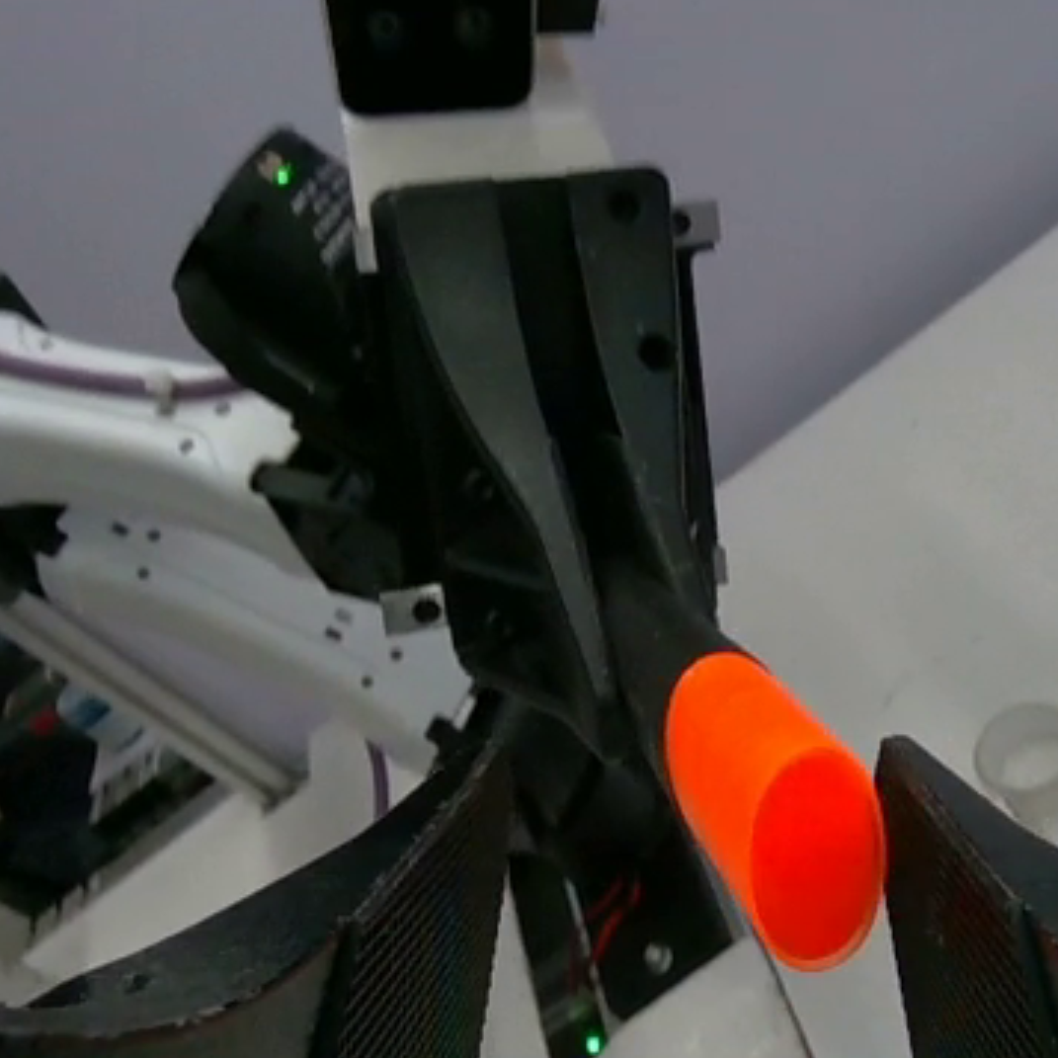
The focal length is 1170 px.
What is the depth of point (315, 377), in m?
0.311
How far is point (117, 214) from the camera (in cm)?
62.4
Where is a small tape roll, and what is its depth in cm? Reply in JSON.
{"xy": [1026, 745], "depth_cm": 54.5}
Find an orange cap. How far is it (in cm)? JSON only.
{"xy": [777, 801], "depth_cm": 11.7}
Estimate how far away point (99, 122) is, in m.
0.599
